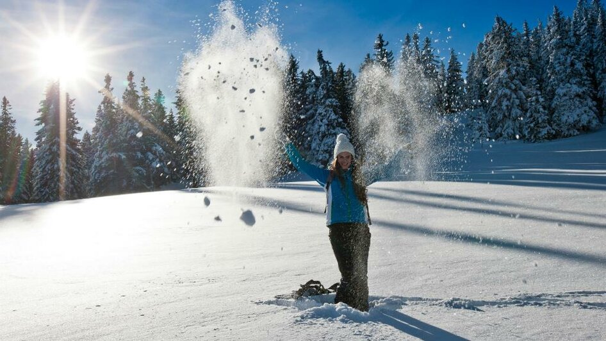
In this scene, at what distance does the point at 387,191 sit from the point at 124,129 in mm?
32406

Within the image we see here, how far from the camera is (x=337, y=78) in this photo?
46.5 metres

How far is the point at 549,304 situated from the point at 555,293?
12.7 inches

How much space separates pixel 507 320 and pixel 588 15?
6442 cm

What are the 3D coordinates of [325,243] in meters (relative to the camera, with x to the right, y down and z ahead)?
(0.39, 1.28, 7.19)

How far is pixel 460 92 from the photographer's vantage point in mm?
61562

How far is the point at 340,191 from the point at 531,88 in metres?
45.3

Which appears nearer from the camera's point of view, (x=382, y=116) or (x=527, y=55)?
(x=382, y=116)

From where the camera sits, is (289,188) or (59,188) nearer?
(289,188)

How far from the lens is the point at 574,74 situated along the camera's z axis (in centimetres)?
4544

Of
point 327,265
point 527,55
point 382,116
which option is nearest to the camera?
point 327,265

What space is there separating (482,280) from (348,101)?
142ft

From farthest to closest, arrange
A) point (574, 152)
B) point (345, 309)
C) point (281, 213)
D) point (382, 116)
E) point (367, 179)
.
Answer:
1. point (382, 116)
2. point (574, 152)
3. point (281, 213)
4. point (367, 179)
5. point (345, 309)

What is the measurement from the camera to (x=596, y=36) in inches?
2015

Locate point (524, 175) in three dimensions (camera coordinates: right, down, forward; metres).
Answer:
(9.50, 0.21, 17.64)

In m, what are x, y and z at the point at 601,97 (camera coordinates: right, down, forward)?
(34.35, -8.36, 47.25)

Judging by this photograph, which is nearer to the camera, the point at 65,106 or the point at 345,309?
the point at 345,309

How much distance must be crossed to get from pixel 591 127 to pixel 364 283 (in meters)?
49.7

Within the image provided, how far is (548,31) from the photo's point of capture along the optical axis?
182 ft

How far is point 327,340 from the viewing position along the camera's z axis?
2.94 metres

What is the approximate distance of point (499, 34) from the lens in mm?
42125

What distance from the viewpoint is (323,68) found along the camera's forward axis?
136ft

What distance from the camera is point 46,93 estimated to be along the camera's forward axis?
3922 cm
